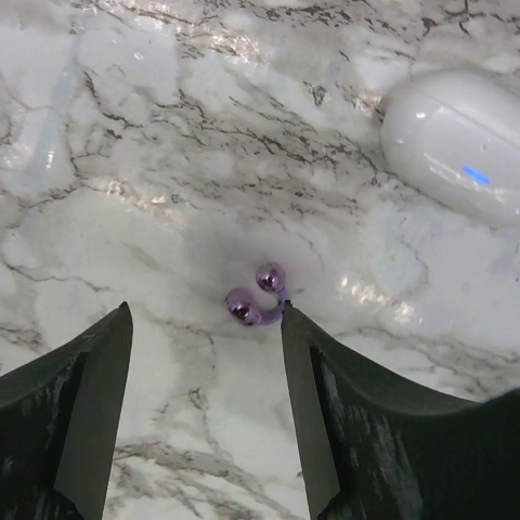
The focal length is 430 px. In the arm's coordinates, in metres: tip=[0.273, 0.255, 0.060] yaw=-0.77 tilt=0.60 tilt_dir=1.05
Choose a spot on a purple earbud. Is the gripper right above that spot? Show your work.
Purple earbud: at (243, 308)
Going straight down, the gripper lands at: (225, 277)
Error right in the picture: about 0.008 m
Error up in the picture: about -0.014 m
Picture right, in the arm's axes = (cos(yaw), sin(yaw)) = (cos(-0.77), sin(-0.77)) = (0.718, -0.696)
Picture up, in the arm's axes = (-sin(yaw), cos(yaw)) = (0.696, 0.718)
Move = error right * picture right + error up * picture up = 0.008 * (0.718, -0.696) + (-0.014) * (0.696, 0.718) = (-0.004, -0.016) m
Target = tip + move = (0.273, 0.255) + (-0.004, -0.016) = (0.269, 0.239) m
Distance to move = sqrt((-0.004)^2 + (-0.016)^2) = 0.016 m
Lined up (within 0.02 m)? 0.016 < 0.02, so yes
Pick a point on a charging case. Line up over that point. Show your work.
Charging case: at (462, 138)
Going straight down, the gripper lands at: (225, 277)
Error right in the picture: about 0.082 m
Error up in the picture: about 0.060 m
Picture right, in the arm's axes = (cos(yaw), sin(yaw)) = (cos(-0.77), sin(-0.77)) = (0.718, -0.696)
Picture up, in the arm's axes = (-sin(yaw), cos(yaw)) = (0.696, 0.718)
Move = error right * picture right + error up * picture up = 0.082 * (0.718, -0.696) + 0.060 * (0.696, 0.718) = (0.101, -0.014) m
Target = tip + move = (0.273, 0.255) + (0.101, -0.014) = (0.374, 0.241) m
Distance to move = sqrt(0.101^2 + (-0.014)^2) = 0.102 m
Lined up before moving (within 0.02 m)? 0.102 >= 0.02, so no
